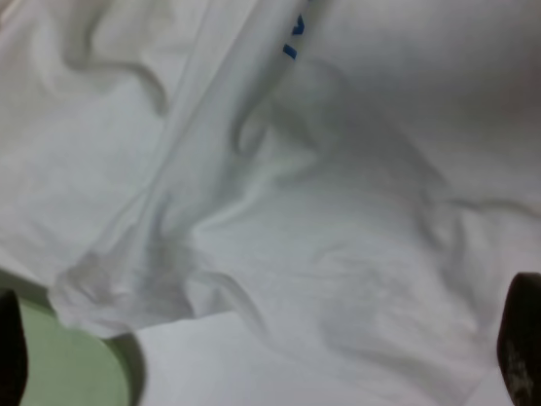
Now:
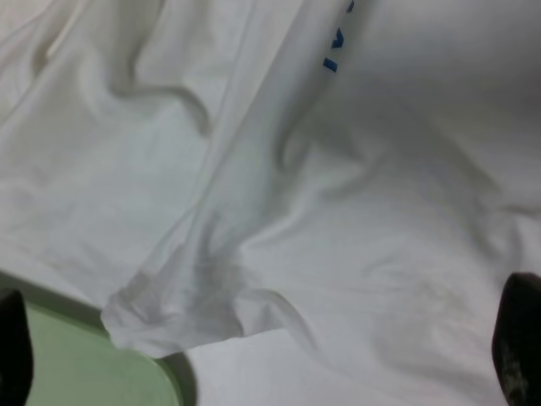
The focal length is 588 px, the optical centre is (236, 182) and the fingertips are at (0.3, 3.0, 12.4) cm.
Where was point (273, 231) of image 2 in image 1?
[225, 215]
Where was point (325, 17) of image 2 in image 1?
[287, 2]
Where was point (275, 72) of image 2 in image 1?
[235, 54]
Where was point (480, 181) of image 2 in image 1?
[429, 175]
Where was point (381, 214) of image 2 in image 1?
[332, 202]
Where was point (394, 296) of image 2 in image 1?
[342, 283]
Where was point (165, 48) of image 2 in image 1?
[125, 22]
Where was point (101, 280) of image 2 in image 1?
[50, 258]
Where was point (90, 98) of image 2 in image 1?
[44, 69]
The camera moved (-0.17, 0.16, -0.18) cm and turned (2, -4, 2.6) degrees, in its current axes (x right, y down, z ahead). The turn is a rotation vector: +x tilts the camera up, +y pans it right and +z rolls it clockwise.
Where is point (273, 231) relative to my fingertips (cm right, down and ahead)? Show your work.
Same point in image 1: (225, 215)
Lens distortion: small
With the camera's turn undone = (225, 215) rotated by (-2, 4, -2.6) degrees = (268, 235)
Shift in x = 268 - 273 = -5 px, too small to triangulate
Depth: about 28.2 cm
Right of the camera = (x - centre x) * depth / focal length = (273 - 236) * 28.2 / 588 = 1.8 cm
Down from the camera = (y - centre y) * depth / focal length = (231 - 182) * 28.2 / 588 = 2.4 cm
From the fingertips = (right, down, depth) - fingertips = (1.8, 2.4, 28.2) - (0.3, 3.0, 12.4) = (1.5, -0.6, 15.8) cm
Is that point where the fingertips would close? no
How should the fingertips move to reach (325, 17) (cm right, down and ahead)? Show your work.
Same point in image 1: (287, 2)
Lens distortion: small
With the camera's turn undone = (287, 2) rotated by (-2, 4, -2.6) degrees = (320, 20)
Shift in x = 320 - 325 = -5 px, too small to triangulate
Depth: about 25.9 cm
Right of the camera = (x - centre x) * depth / focal length = (325 - 236) * 25.9 / 588 = 3.9 cm
Down from the camera = (y - centre y) * depth / focal length = (17 - 182) * 25.9 / 588 = -7.3 cm
From the fingertips = (right, down, depth) - fingertips = (3.9, -7.3, 25.9) - (0.3, 3.0, 12.4) = (3.6, -10.3, 13.5) cm
Is that point where the fingertips would close? no
